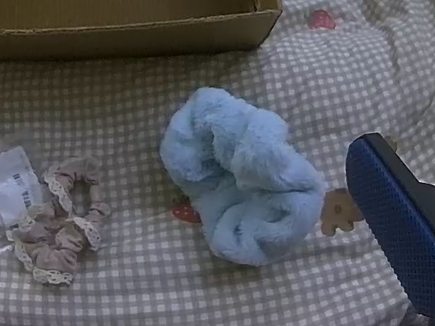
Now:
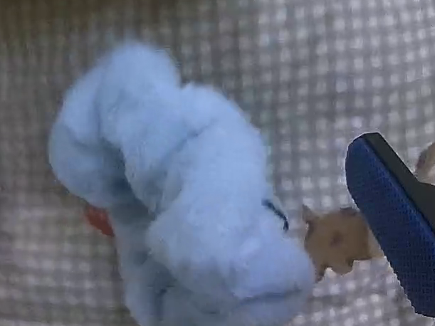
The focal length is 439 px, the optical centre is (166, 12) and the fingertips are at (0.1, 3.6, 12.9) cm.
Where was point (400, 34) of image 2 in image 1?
[348, 85]
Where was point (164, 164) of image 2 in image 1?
[238, 135]
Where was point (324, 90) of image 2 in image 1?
[309, 119]
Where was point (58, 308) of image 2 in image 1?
[158, 278]
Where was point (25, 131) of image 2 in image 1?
[126, 171]
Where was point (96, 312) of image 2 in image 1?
[186, 277]
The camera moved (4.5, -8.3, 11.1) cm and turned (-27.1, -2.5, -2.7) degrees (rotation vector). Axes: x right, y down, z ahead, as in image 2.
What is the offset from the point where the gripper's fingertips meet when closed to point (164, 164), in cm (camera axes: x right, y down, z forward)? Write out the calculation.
Match in image 1: (238, 135)
Lens distortion: small
Corrected for the turn = (238, 135) rotated by (27.1, 2.5, 2.7) degrees = (256, -73)
Shift in y = -73 − 164 = -237 px
Pixels from centre = -73 − 12 = -85 px
Depth = (focal length × move down − pixels from centre × move ahead) / shift = (439 × (-8.3) − (-85) × 11.1) / (-237) = (-3643.7 − (-943.5)) / (-237) = -2700.2 / (-237) = 11.4 cm
Right of the camera ≈ -0.1 cm
Down from the camera ≈ 4.1 cm
From the fingertips = (right, down, depth) − fingertips = (-0.1, 4.1, 11.4) − (0.1, 3.6, 12.9) = (-0.2, 0.5, -1.5) cm
Would the fingertips close on that exact spot? yes
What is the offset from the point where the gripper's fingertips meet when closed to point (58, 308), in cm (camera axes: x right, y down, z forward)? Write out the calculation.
Match in image 1: (158, 278)
Lens distortion: large, but it mostly cancels out here
Corrected for the turn = (158, 278) rotated by (27.1, 2.5, 2.7) degrees = (171, 43)
Shift in y = 43 − 308 = -265 px
Pixels from centre = 43 − 12 = 31 px
Depth = (focal length × move down − pixels from centre × move ahead) / shift = (439 × (-8.3) − 31 × 11.1) / (-265) = (-3643.7 − 344.1) / (-265) = -3987.8 / (-265) = 15.0 cm
Right of the camera ≈ -4.5 cm
Down from the camera ≈ 12.4 cm
From the fingertips = (right, down, depth) − fingertips = (-4.5, 12.4, 15.0) − (0.1, 3.6, 12.9) = (-4.6, 8.8, 2.1) cm
Would the fingertips close on that exact spot? no
